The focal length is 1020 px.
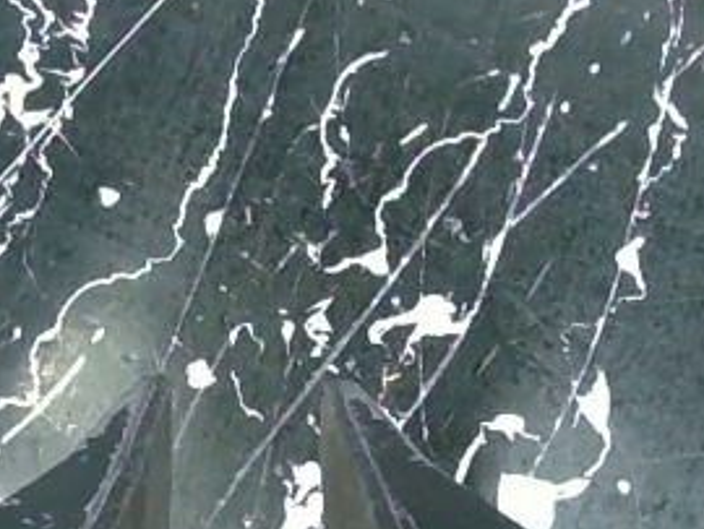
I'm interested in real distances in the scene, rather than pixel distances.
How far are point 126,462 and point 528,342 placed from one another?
0.479 ft

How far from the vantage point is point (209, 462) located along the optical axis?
0.237m

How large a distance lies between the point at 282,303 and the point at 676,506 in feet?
0.325

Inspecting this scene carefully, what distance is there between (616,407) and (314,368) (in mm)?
69

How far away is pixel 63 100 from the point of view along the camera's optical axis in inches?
9.76

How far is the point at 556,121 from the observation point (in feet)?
0.800

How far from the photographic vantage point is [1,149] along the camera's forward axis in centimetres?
24.7

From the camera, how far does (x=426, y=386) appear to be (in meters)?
0.237

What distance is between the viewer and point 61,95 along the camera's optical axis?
0.814 feet

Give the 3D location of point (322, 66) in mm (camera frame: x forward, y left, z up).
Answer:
(247, 8, 48)

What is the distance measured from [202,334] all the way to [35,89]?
0.245ft

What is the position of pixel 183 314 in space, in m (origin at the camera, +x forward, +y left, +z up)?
(0.241, 0.040, -0.012)

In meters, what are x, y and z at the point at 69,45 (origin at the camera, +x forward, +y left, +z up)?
(0.250, 0.071, 0.055)

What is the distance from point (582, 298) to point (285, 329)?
0.068 metres

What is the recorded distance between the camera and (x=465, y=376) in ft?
0.779

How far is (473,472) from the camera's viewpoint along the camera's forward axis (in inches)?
9.24

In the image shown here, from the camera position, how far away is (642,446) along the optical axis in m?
0.235

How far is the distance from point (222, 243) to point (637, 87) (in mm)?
103
